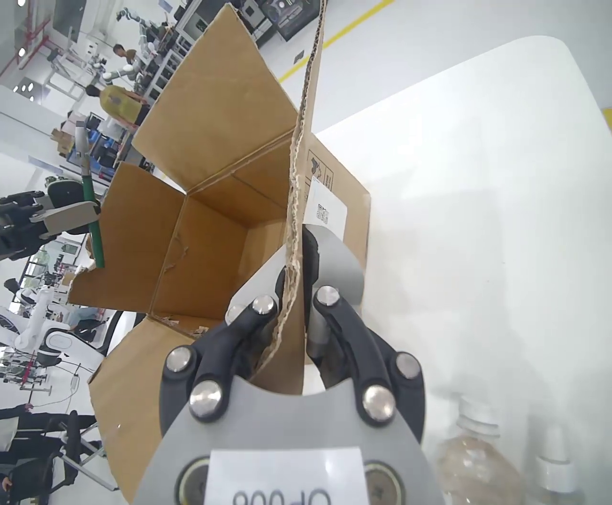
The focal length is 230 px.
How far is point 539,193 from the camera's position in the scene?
209mm

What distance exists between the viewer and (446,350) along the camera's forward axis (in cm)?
22.3

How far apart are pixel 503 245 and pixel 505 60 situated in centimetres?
25.5

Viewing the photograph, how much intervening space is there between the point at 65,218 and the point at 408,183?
39.4 cm

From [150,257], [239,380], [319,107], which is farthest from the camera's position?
[319,107]

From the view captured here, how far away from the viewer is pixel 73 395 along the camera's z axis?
2916mm

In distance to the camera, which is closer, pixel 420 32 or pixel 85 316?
pixel 420 32

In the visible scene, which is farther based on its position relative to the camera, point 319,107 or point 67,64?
point 67,64

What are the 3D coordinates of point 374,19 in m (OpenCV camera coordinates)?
(0.534, -1.567, 1.478)

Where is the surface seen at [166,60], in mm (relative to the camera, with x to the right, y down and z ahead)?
(-2217, -3099, 3665)

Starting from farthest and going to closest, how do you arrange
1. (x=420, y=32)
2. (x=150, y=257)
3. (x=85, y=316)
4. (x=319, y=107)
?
(x=85, y=316) > (x=319, y=107) > (x=420, y=32) > (x=150, y=257)

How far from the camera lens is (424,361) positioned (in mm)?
234

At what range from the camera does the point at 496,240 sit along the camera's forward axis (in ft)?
0.732

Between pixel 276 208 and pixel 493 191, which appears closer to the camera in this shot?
pixel 493 191

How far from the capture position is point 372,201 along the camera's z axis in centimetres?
34.1

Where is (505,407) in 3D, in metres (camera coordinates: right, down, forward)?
(0.181, 0.142, 0.179)

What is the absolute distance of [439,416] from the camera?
0.687 feet

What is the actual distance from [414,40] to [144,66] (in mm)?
4519

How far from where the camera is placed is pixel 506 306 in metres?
0.202

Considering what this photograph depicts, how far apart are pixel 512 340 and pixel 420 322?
0.082 m

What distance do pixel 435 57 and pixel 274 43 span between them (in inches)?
91.45

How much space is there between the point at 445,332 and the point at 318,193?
19.4 centimetres

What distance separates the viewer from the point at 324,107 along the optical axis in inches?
60.58
